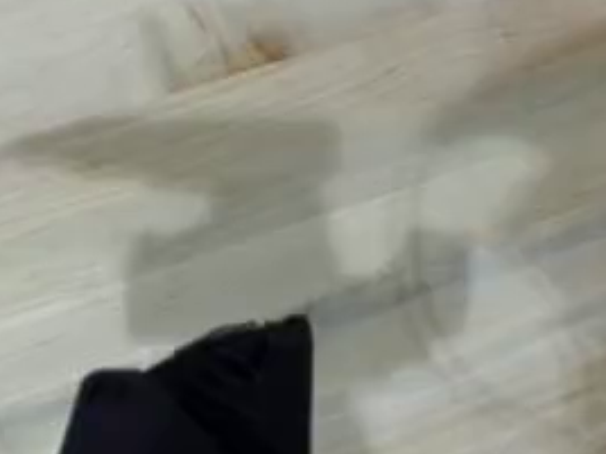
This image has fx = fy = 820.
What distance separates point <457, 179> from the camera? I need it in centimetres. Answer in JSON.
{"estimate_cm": 49.8}
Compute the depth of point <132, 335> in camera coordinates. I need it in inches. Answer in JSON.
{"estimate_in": 18.6}
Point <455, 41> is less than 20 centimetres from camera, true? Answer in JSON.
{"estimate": false}
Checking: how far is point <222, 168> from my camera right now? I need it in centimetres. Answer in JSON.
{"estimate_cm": 47.6}
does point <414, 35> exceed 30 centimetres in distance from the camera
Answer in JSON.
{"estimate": true}
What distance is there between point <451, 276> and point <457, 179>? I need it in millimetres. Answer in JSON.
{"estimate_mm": 59}
